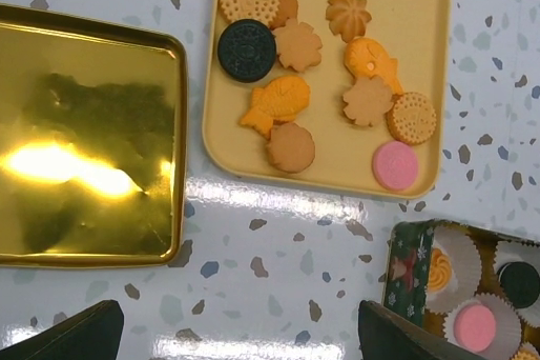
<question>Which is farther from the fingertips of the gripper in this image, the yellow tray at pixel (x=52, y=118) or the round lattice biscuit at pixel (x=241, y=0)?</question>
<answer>round lattice biscuit</answer>
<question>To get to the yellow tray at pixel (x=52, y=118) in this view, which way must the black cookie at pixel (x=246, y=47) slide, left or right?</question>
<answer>left</answer>
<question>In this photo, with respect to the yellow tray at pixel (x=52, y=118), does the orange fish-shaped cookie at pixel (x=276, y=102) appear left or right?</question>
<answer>right</answer>
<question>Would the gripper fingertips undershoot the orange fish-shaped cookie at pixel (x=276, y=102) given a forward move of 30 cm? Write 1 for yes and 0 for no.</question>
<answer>0</answer>
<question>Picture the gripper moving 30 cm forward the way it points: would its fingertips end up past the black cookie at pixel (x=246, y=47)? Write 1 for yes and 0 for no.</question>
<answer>1</answer>
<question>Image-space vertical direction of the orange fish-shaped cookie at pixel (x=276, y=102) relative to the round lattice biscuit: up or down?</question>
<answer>down</answer>
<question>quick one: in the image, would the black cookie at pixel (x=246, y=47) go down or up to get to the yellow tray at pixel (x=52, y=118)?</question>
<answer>down</answer>
